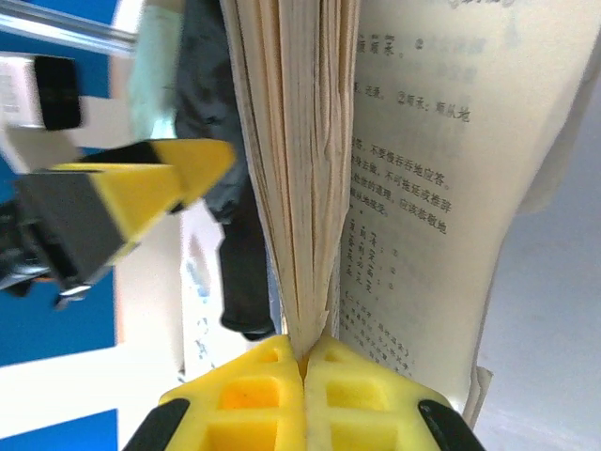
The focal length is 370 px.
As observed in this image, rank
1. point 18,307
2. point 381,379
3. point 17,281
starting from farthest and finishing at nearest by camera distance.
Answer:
point 18,307 → point 17,281 → point 381,379

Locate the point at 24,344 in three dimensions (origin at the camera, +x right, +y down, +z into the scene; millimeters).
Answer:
(-498, 216, 664)

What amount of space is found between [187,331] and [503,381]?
66.2 cm

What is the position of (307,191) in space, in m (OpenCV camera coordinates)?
(0.002, -0.007, 0.079)

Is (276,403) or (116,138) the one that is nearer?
(276,403)

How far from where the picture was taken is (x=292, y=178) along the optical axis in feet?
0.248

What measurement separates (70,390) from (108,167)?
71.2 cm

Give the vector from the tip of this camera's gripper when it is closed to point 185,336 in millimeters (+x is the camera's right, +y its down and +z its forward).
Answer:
(-242, 203, 687)

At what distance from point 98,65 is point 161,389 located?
0.709 meters

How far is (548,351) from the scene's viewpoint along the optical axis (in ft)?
0.690

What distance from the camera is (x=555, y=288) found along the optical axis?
0.207 metres

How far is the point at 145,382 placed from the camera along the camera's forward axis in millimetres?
776

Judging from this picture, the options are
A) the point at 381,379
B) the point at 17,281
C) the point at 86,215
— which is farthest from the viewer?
the point at 17,281

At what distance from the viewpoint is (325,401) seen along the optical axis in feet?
0.208

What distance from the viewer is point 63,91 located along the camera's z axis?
23.0cm

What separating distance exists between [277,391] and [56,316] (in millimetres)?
787

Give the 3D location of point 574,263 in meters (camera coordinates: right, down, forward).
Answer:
(0.151, 0.021, 0.200)

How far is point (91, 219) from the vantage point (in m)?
0.172

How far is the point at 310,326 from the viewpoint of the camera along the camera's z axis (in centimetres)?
8.4

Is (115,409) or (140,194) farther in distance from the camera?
(115,409)

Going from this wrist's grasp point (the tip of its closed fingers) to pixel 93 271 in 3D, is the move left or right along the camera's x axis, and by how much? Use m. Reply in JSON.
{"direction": "left", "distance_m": 0.103}

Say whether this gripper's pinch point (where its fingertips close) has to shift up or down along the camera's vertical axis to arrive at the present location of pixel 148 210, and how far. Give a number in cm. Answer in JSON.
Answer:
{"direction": "up", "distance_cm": 4.1}

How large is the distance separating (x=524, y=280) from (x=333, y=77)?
0.204m

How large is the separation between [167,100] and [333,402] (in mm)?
610

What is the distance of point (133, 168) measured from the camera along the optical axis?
0.177 meters

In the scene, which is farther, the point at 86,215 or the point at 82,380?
the point at 82,380

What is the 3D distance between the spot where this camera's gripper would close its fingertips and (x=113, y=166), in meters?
0.143
